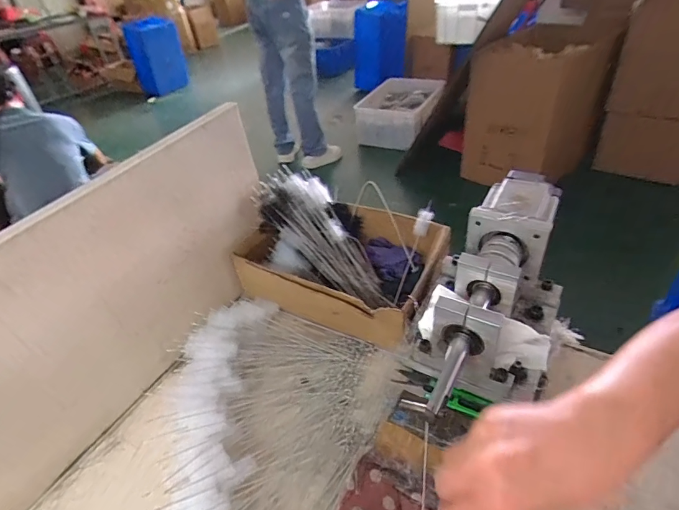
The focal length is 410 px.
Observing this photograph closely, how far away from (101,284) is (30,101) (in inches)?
88.52

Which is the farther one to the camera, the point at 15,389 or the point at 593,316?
the point at 593,316

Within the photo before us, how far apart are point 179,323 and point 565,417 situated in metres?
0.477

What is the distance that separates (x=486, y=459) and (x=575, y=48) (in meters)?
2.015

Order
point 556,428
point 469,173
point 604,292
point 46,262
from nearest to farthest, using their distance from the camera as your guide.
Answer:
1. point 556,428
2. point 46,262
3. point 604,292
4. point 469,173

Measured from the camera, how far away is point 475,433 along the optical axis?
290 millimetres

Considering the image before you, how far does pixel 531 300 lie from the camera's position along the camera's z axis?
504 millimetres

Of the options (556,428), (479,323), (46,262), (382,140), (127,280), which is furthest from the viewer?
(382,140)

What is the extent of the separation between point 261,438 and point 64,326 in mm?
248

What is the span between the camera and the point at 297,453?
1.509 feet

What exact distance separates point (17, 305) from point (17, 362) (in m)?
0.063

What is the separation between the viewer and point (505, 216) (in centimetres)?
46.7

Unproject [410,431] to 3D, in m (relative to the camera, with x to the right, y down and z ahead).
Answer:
(0.074, 0.183, 0.427)

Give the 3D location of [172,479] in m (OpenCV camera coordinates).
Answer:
(-0.171, 0.230, 0.423)

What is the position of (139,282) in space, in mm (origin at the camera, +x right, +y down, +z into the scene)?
(-247, 33, 508)

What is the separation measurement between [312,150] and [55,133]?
132.8 centimetres

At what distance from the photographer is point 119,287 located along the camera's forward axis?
48.7 centimetres

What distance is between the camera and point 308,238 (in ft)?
2.038

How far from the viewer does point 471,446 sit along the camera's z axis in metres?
0.285

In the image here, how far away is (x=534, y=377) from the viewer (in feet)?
1.411

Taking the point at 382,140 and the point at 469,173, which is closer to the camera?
the point at 469,173

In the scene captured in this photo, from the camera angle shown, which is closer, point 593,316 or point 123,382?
point 123,382

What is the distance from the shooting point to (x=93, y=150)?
210.4 cm
